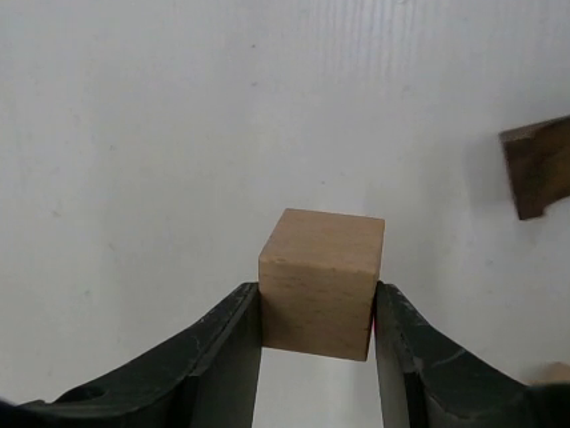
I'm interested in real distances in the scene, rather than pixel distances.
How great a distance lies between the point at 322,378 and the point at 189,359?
18.1 cm

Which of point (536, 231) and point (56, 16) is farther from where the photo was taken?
point (56, 16)

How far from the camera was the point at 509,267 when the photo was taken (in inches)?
8.48

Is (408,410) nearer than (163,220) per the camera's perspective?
Yes

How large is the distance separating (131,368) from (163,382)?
10mm

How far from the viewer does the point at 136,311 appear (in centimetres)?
28.3

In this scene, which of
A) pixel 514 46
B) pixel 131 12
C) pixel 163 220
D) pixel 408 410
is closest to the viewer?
pixel 408 410

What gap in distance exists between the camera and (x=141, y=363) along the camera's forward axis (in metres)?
0.09

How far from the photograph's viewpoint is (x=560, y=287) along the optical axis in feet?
0.69

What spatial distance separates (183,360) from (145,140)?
0.18 meters

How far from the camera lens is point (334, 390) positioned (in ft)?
0.85

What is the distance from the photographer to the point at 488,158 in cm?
20.7

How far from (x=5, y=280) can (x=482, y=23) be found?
27.7cm

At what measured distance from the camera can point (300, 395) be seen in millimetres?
267

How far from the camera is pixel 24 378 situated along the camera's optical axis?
32.1 centimetres

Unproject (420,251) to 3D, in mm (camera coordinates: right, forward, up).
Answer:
(60, 226, -17)

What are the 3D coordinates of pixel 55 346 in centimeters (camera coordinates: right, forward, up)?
(-13.1, 30.7, -7.6)

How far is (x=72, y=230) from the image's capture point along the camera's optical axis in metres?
0.28

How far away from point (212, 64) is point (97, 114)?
6.4 centimetres

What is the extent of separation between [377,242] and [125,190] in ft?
0.53

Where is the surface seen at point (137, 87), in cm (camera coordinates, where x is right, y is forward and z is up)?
(-6.6, 24.6, 5.7)

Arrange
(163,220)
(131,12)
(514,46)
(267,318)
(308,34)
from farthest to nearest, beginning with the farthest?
(163,220) → (131,12) → (308,34) → (514,46) → (267,318)

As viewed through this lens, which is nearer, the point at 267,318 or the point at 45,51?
the point at 267,318
